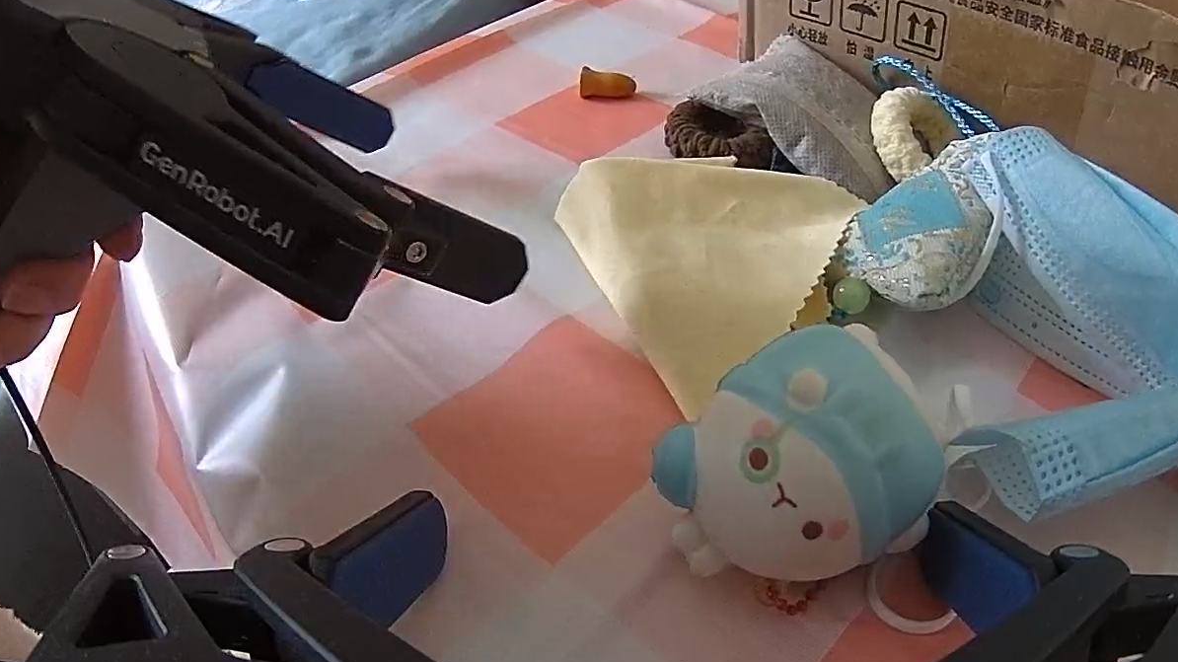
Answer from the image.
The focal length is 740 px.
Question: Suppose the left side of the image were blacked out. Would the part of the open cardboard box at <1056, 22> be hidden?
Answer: no

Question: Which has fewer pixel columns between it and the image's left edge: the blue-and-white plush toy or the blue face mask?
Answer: the blue-and-white plush toy

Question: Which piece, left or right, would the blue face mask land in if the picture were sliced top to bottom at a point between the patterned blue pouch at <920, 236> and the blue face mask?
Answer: right

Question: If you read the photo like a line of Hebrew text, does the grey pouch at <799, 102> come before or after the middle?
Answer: before

